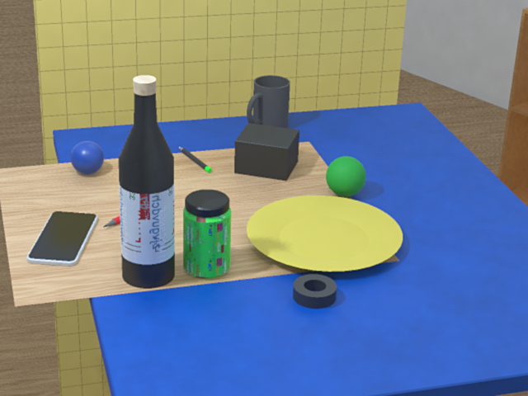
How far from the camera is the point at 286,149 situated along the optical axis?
1.83 meters

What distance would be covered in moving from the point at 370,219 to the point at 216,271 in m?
0.29

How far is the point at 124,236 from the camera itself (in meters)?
1.51

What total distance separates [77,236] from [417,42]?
344.4 centimetres

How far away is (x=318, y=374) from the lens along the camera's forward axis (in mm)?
1368

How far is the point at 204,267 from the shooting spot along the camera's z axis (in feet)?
5.08

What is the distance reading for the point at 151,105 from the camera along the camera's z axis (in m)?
1.44

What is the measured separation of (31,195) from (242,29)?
625 millimetres

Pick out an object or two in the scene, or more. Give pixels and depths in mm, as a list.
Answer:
- box (266,151): 1840 mm

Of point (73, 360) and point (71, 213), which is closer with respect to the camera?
point (71, 213)

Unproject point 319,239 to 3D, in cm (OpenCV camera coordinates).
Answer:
(8.6, 6.4, 166.9)

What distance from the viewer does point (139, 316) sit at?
1473mm

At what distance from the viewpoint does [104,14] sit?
2.10 metres

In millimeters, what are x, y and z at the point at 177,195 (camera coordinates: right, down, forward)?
(-143, -5, 1796)

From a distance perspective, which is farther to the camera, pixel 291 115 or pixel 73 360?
pixel 73 360

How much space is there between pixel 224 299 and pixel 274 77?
64.7 centimetres

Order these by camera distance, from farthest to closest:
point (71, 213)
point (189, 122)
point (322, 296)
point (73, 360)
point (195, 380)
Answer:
1. point (73, 360)
2. point (189, 122)
3. point (71, 213)
4. point (322, 296)
5. point (195, 380)

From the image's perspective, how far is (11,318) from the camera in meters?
3.08
